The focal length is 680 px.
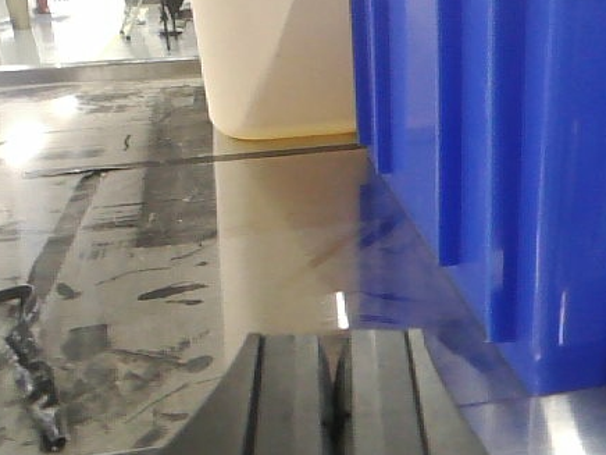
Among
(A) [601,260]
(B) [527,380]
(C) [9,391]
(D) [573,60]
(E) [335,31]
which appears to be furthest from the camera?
(E) [335,31]

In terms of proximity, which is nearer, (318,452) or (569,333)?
(318,452)

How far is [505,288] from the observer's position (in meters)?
0.246

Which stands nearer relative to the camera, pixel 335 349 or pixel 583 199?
pixel 583 199

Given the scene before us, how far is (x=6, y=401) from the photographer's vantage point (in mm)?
268

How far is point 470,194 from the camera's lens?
0.902ft

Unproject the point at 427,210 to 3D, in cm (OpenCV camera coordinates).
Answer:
(6.4, -0.9, 35.2)

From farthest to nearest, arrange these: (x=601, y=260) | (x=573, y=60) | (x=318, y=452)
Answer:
(x=601, y=260) → (x=573, y=60) → (x=318, y=452)

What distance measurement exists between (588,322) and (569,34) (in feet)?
0.324

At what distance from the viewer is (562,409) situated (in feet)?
0.778

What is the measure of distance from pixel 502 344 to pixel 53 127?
0.516 metres

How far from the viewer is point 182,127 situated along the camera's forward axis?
62.7 centimetres

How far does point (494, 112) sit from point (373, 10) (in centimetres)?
19.3

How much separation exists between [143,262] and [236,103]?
8.75 inches

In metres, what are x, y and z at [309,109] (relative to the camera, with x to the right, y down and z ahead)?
(0.005, -0.097, 0.558)

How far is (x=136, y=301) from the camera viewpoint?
1.088ft

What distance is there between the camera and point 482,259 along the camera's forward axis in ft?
0.879

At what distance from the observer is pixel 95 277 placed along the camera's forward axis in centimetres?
35.8

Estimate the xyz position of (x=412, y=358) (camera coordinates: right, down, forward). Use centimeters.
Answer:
(1.6, 2.0, 10.3)

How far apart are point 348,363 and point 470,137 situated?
182mm

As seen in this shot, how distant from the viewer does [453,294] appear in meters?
0.321

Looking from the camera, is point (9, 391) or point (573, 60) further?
point (9, 391)

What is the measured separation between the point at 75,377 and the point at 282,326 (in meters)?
0.086
